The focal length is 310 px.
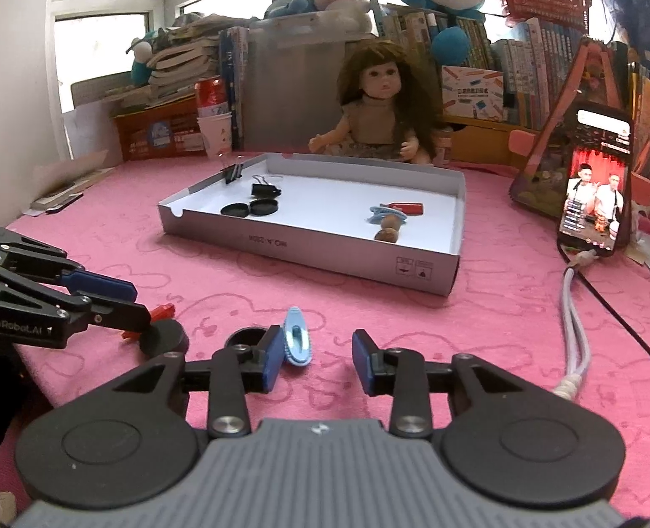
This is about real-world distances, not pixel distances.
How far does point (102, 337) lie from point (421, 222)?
0.32 metres

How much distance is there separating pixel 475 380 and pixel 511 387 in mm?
11

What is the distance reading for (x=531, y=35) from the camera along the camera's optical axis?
36.5 cm

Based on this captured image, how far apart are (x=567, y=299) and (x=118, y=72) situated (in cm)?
113.0

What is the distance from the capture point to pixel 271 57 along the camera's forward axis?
56.2 centimetres

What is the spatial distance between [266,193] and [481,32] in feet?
1.74

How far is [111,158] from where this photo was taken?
740 millimetres

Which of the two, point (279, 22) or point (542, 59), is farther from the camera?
point (279, 22)

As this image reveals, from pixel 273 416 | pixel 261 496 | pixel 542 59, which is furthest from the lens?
pixel 542 59

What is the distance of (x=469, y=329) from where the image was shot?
19.2cm

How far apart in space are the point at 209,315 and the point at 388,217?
19.0 cm

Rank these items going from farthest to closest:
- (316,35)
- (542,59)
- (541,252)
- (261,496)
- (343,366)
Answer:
1. (316,35)
2. (542,59)
3. (541,252)
4. (343,366)
5. (261,496)

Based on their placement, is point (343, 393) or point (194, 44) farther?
point (194, 44)

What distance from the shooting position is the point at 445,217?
33.5 centimetres

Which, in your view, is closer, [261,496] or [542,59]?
[261,496]

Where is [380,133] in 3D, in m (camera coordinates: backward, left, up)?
(-0.490, -0.093, 0.219)

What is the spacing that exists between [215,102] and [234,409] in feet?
2.12

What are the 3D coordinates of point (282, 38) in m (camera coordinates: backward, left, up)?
(-0.536, 0.090, 0.478)

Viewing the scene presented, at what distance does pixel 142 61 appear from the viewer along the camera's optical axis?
616 mm

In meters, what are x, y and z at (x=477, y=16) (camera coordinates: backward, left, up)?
(-0.445, -0.323, 0.519)

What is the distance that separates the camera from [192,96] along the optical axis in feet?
1.96

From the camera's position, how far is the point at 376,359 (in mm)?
102

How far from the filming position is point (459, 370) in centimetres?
7.9
